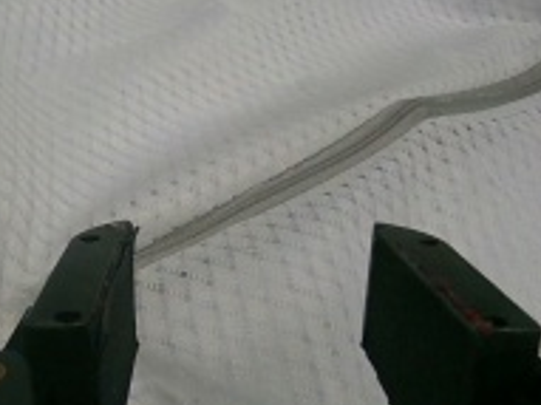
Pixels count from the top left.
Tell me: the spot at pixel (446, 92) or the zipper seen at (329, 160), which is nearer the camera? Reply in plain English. In the comparison between the spot at pixel (446, 92) and the zipper seen at (329, 160), the closer to the camera is the zipper seen at (329, 160).
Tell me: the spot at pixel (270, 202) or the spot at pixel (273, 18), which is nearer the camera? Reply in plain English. In the comparison between the spot at pixel (270, 202) and the spot at pixel (273, 18), the closer to the camera is the spot at pixel (270, 202).
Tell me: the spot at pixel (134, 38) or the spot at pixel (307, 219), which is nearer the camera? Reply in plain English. In the comparison between the spot at pixel (134, 38) and the spot at pixel (307, 219), the closer to the camera is the spot at pixel (307, 219).
